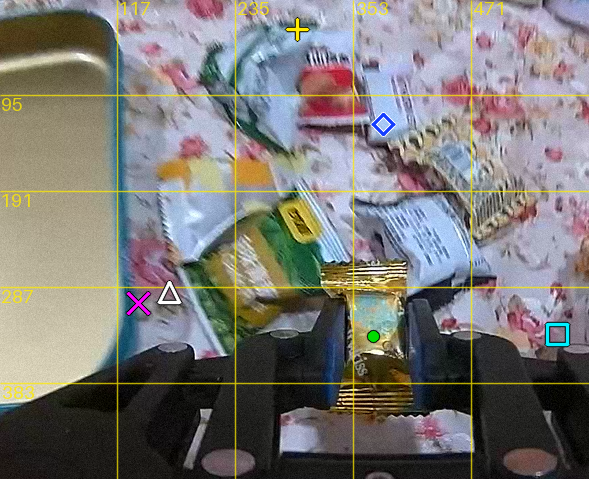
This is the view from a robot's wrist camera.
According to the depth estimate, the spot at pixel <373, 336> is 13.5 centimetres from the camera.
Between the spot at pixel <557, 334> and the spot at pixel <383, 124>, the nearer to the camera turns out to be the spot at pixel <557, 334>.
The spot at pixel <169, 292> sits 21.2 centimetres from the camera.
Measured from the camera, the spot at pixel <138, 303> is 20.8 centimetres away.
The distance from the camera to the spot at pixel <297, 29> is 23.2 centimetres.
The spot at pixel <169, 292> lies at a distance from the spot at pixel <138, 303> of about 1.4 centimetres.
